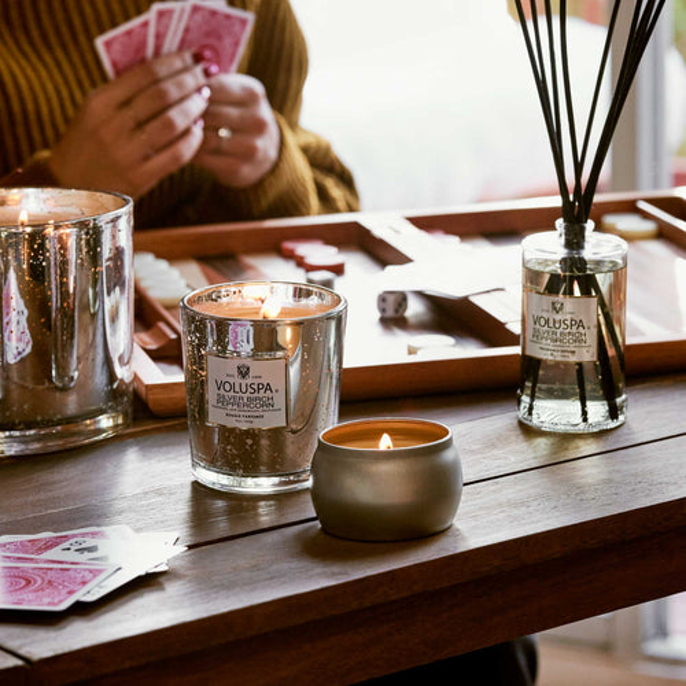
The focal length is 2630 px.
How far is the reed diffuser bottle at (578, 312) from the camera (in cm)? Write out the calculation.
Edge pixels: (561, 219), (560, 433)
Real size: about 12.1 cm
Apparent size = sqrt((561 - 560)^2 + (433 - 219)^2) = 214 px
Depth = focal length * real size / apparent size = 2630 * 12.1 / 214 = 148.7 cm
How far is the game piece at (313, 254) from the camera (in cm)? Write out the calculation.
Edge pixels: (294, 257), (338, 250)
Real size: about 3.2 cm
Apparent size = sqrt((338 - 294)^2 + (257 - 250)^2) = 45 px
Depth = focal length * real size / apparent size = 2630 * 3.2 / 45 = 187.0 cm
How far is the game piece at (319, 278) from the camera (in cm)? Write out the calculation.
Edge pixels: (305, 273), (335, 281)
Real size: about 2.1 cm
Apparent size = sqrt((335 - 305)^2 + (281 - 273)^2) = 31 px
Depth = focal length * real size / apparent size = 2630 * 2.1 / 31 = 178.2 cm
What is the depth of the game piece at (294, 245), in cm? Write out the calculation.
Edge pixels: (279, 248), (323, 243)
Real size: about 3.3 cm
Apparent size = sqrt((323 - 279)^2 + (248 - 243)^2) = 44 px
Depth = focal length * real size / apparent size = 2630 * 3.3 / 44 = 197.2 cm
